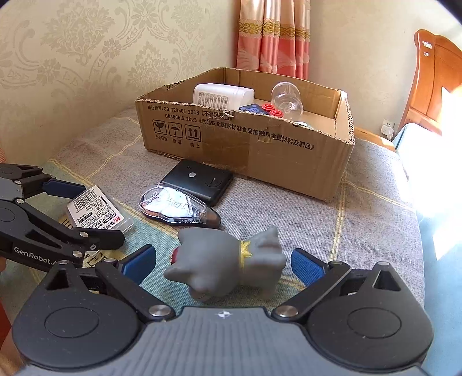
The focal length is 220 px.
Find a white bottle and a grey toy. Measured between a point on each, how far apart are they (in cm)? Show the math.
White bottle: pixel (214, 95), depth ≈ 30.0 cm
Grey toy: pixel (210, 260), depth ≈ 11.5 cm
Offset in the image plane ≈ 18.9 cm
Depth offset = 30.0 - 11.5 = 18.5 cm
Straight-line distance = √(offset in the image plane² + depth offset²) = √(18.9² + 18.5²) = 26.4 cm
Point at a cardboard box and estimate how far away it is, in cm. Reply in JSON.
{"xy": [270, 149], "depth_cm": 20.1}
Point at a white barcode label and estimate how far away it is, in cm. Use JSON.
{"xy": [90, 210], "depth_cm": 19.4}
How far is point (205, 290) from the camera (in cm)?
10.9
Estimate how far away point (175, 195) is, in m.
0.207
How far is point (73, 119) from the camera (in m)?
0.312
